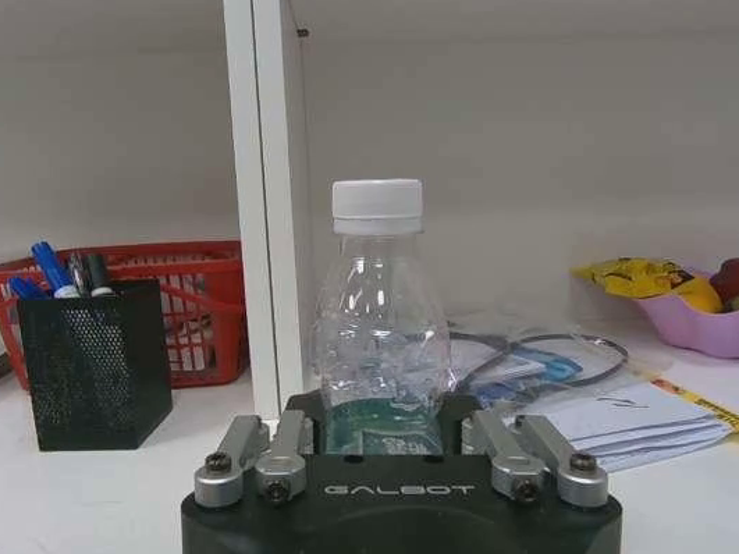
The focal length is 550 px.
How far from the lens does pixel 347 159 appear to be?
604 millimetres

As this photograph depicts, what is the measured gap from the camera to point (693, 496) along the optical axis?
0.298 m

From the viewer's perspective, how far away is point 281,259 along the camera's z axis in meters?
0.386

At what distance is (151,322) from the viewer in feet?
1.291

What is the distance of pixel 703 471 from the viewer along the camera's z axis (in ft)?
1.051

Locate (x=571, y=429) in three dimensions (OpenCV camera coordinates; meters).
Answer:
(0.130, 0.099, 0.354)

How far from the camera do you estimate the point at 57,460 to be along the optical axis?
13.95 inches

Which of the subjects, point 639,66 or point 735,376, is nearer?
point 735,376

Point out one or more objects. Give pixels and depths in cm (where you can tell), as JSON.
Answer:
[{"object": "pen holder", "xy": [93, 363], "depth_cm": 36.0}, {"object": "red basket", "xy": [181, 309], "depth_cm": 44.9}, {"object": "clear bottle", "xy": [382, 322]}]

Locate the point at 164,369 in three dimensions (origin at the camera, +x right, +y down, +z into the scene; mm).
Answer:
(-157, 71, 413)

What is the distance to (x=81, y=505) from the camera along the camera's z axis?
301 millimetres

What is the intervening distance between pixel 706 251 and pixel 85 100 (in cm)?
71.8

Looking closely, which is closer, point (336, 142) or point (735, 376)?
point (735, 376)

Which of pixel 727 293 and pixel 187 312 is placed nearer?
pixel 187 312

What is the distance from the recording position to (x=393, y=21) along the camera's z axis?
507 millimetres

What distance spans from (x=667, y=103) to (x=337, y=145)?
0.367 meters

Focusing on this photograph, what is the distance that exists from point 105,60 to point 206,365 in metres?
0.350

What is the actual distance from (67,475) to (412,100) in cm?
47.4
